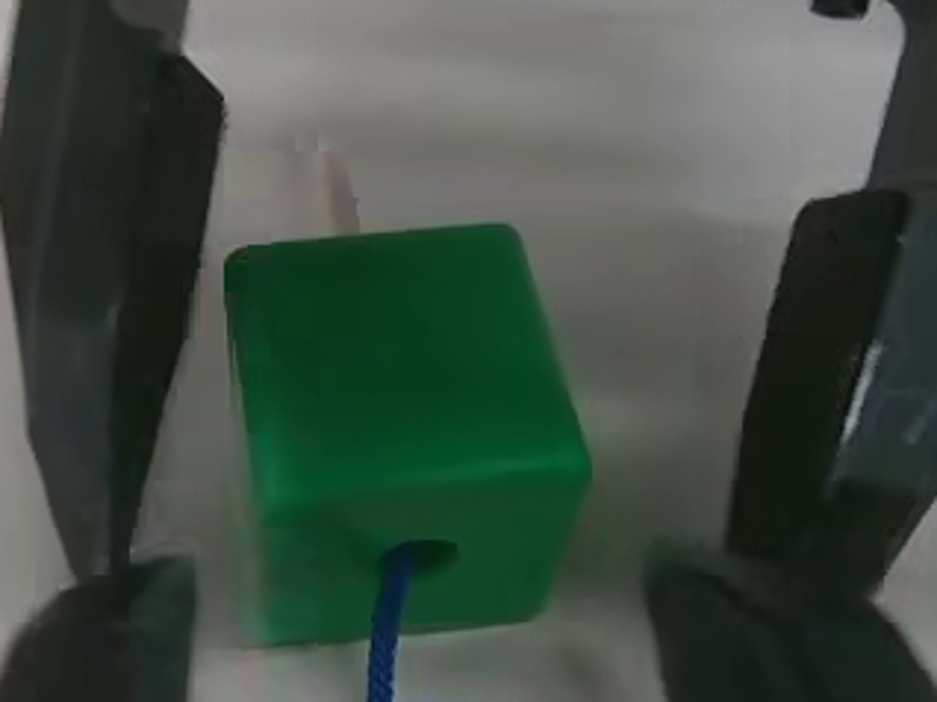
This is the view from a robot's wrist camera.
**How far away does the green block sit from the point where this was shot in millimetres? Reply in plain English.**
Roughly 98 millimeters.

**Width of the green block please. Answer in millimetres. Reply in plain English.**
It measures about 28 millimeters.

